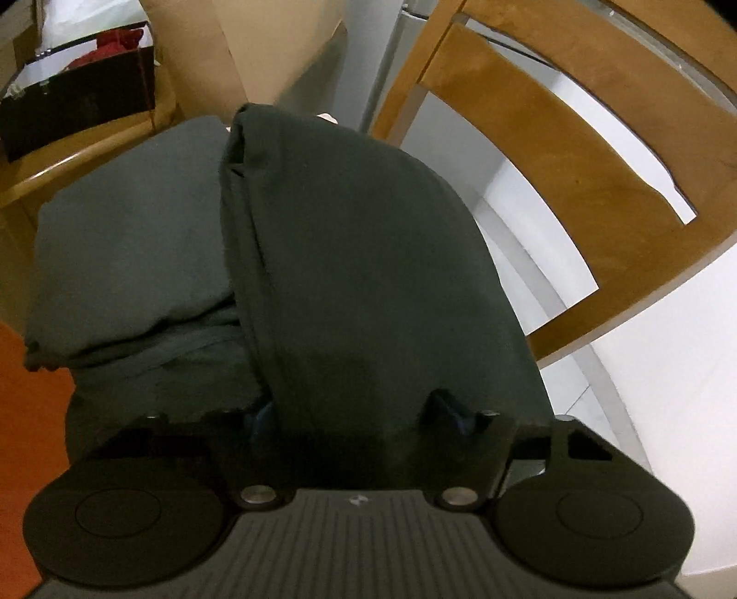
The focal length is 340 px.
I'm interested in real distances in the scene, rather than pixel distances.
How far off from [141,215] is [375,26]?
0.546m

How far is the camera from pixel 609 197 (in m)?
0.206

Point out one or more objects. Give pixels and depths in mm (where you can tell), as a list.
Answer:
- top dark garment (369, 258)
- chair (553, 152): 244 mm

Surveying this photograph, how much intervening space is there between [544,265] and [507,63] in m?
0.894

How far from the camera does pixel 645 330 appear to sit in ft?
2.404

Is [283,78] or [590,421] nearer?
[283,78]

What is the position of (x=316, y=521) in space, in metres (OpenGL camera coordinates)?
(-0.008, -0.035, -0.050)

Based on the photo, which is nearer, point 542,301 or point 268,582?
point 268,582

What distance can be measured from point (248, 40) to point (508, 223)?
980 mm

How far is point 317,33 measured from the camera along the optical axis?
15.93 inches

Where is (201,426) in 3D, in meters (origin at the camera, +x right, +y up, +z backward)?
(-0.042, -0.029, -0.080)

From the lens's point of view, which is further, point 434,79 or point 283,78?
point 283,78

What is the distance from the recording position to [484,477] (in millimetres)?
62

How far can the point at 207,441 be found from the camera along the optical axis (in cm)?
7.5

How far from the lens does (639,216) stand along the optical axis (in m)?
0.185

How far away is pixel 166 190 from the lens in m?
0.166

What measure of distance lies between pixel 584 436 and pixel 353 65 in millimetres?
679

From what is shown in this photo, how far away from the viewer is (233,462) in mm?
67
